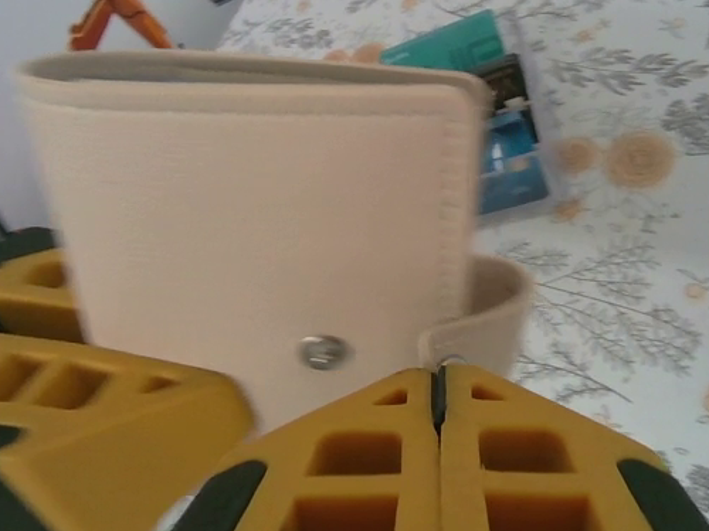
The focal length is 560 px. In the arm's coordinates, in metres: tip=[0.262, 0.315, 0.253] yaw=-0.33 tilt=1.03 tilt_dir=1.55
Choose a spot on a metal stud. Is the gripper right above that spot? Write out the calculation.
Metal stud: at (324, 351)
Spot straight below the gripper: (657, 461)
Error right in the picture ≈ -0.022 m
Error up in the picture ≈ 0.009 m
Picture right, in the arm's axes = (cos(yaw), sin(yaw)) = (cos(-0.33), sin(-0.33)) = (0.946, -0.324)
Picture up, in the arm's axes = (-sin(yaw), cos(yaw)) = (0.324, 0.946)
Move = error right × picture right + error up × picture up = -0.022 × (0.946, -0.324) + 0.009 × (0.324, 0.946) = (-0.018, 0.016) m
New position = tip + move = (0.262, 0.315) + (-0.018, 0.016) = (0.244, 0.331) m
Length of the move = √((-0.018)² + 0.016²) = 0.024 m
Lined up (within 0.02 m)? 0.024 ≥ 0.02, so no
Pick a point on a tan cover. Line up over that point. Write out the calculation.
Tan cover: at (251, 206)
Spot straight below the gripper: (657, 461)
Error right in the picture ≈ -0.018 m
Error up in the picture ≈ 0.027 m
Picture right, in the arm's axes = (cos(yaw), sin(yaw)) = (cos(-0.33), sin(-0.33)) = (0.946, -0.324)
Picture up, in the arm's axes = (-sin(yaw), cos(yaw)) = (0.324, 0.946)
Move = error right × picture right + error up × picture up = -0.018 × (0.946, -0.324) + 0.027 × (0.324, 0.946) = (-0.008, 0.031) m
New position = tip + move = (0.262, 0.315) + (-0.008, 0.031) = (0.254, 0.346) m
Length of the move = √((-0.008)² + 0.031²) = 0.032 m
Lined up before the move (within 0.02 m)? 0.032 ≥ 0.02, so no
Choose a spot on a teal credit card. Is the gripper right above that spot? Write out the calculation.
Teal credit card: at (468, 43)
Spot straight below the gripper: (657, 461)
Error right in the picture ≈ -0.063 m
Error up in the picture ≈ 0.250 m
Picture right, in the arm's axes = (cos(yaw), sin(yaw)) = (cos(-0.33), sin(-0.33)) = (0.946, -0.324)
Picture up, in the arm's axes = (-sin(yaw), cos(yaw)) = (0.324, 0.946)
Move = error right × picture right + error up × picture up = -0.063 × (0.946, -0.324) + 0.250 × (0.324, 0.946) = (0.021, 0.257) m
New position = tip + move = (0.262, 0.315) + (0.021, 0.257) = (0.283, 0.572) m
Length of the move = √(0.021² + 0.257²) = 0.258 m
Lined up (within 0.02 m)? 0.258 ≥ 0.02, so no
